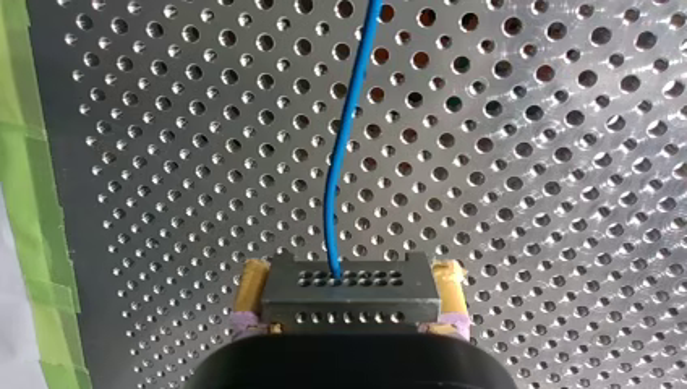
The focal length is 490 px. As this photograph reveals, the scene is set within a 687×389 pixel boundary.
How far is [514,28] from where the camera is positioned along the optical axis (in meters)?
0.225

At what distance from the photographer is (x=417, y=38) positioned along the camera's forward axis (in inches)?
9.15

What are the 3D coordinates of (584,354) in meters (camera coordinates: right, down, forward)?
(0.154, 0.094, 0.316)

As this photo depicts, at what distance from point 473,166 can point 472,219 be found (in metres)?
0.034

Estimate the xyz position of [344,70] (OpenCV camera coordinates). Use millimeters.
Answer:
(-1, -70, 247)

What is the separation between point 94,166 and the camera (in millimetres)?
299

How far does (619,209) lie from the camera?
0.257 meters

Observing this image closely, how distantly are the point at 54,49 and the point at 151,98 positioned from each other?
53 millimetres

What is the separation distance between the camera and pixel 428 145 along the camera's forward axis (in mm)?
262

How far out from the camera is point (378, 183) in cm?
27.9

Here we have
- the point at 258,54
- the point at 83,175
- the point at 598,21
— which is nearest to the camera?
the point at 598,21

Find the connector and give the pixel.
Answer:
(350, 286)

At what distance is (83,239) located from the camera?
334mm

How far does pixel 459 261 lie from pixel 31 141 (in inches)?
10.44

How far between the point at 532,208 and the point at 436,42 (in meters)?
0.104

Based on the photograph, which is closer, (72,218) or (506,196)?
(506,196)

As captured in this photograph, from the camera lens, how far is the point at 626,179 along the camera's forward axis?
0.247 meters

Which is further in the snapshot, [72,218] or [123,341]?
[123,341]
